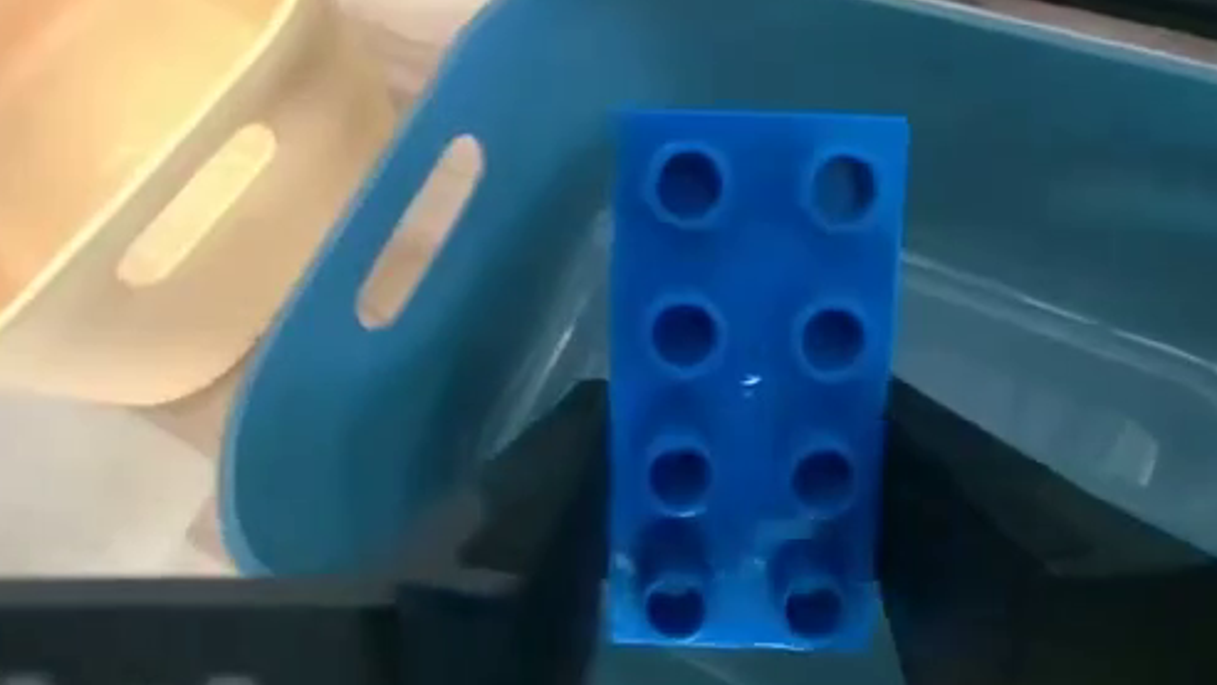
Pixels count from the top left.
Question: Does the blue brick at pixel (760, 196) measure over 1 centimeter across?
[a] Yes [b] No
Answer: a

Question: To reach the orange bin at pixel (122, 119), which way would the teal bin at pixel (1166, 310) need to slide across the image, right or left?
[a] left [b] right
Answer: a

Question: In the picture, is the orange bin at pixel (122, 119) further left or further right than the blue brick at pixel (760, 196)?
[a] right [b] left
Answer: b

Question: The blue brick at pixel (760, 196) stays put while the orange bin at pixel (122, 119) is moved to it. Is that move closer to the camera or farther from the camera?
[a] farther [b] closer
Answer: b

